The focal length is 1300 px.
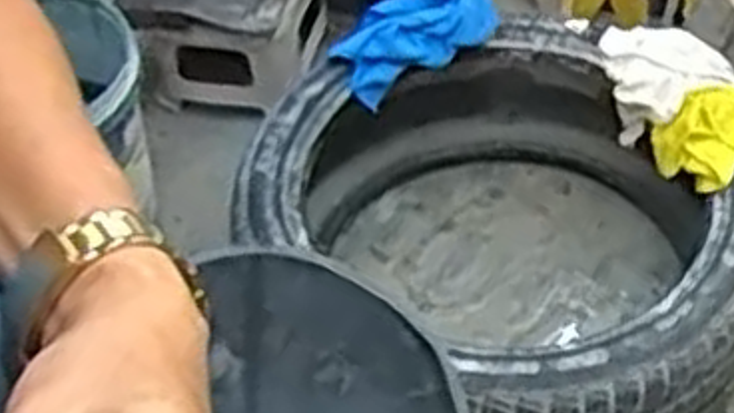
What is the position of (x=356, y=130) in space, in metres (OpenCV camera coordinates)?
(-0.015, -0.113, 1.951)

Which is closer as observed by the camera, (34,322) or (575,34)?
(34,322)

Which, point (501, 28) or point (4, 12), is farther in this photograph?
point (501, 28)

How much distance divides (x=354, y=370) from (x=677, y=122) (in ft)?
3.86

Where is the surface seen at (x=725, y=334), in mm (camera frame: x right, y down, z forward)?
(400, 144, 1418)

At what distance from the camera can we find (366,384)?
1.690 feet

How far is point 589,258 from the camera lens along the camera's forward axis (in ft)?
5.86

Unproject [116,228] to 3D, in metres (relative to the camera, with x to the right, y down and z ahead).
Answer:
(-0.077, 0.007, 0.415)

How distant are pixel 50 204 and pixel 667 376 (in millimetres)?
1062

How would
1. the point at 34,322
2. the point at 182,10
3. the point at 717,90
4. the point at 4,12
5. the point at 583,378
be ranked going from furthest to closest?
the point at 182,10 → the point at 717,90 → the point at 583,378 → the point at 4,12 → the point at 34,322

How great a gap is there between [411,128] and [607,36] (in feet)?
1.16

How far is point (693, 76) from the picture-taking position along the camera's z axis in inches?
64.11

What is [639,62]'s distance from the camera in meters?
1.65

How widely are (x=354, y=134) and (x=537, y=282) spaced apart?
380mm

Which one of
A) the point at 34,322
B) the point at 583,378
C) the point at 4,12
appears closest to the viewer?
the point at 34,322

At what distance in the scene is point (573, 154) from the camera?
187.2 cm

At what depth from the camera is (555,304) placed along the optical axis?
5.687 feet

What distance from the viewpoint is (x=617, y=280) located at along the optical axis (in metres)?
1.76

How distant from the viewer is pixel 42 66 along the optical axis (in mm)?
470

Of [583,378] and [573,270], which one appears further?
[573,270]

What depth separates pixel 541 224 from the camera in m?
1.82

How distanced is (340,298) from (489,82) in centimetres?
141.8

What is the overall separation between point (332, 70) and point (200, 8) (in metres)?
0.27
